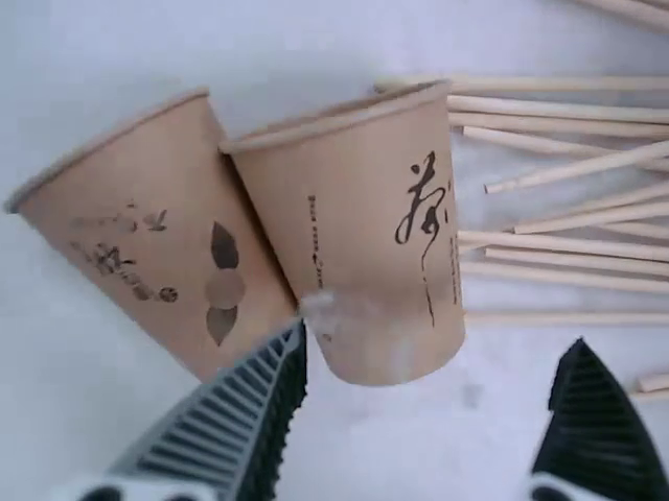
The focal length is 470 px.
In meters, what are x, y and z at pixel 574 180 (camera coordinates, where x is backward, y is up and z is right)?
(-0.192, 0.029, 0.097)

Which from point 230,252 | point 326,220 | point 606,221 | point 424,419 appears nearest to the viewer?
point 326,220

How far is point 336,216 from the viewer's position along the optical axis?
0.132 m

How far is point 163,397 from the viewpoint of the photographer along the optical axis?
233mm

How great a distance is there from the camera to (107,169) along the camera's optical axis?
0.134 meters

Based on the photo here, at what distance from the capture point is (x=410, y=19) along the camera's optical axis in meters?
0.184

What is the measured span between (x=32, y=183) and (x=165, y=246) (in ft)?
0.132

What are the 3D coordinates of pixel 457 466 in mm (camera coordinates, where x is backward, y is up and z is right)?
(-232, -105, 60)

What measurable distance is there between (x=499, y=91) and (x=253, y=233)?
0.364ft

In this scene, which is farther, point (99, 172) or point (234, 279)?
point (234, 279)

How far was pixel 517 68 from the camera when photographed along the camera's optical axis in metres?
0.184

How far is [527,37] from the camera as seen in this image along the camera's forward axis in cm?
18.1

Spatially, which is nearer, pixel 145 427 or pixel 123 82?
pixel 123 82

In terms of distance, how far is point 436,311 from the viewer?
0.152 metres

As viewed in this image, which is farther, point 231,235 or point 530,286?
point 530,286

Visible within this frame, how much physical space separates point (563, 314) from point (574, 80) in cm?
9.6

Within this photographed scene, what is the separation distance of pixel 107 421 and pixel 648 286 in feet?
0.850

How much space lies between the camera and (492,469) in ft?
0.758

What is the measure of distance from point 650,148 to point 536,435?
0.136 metres

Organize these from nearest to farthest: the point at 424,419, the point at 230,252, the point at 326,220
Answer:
the point at 326,220 < the point at 230,252 < the point at 424,419

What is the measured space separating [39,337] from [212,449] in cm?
18.7

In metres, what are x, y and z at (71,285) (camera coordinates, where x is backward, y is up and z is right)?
(-0.221, -0.016, -0.123)

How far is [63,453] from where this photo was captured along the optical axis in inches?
9.66
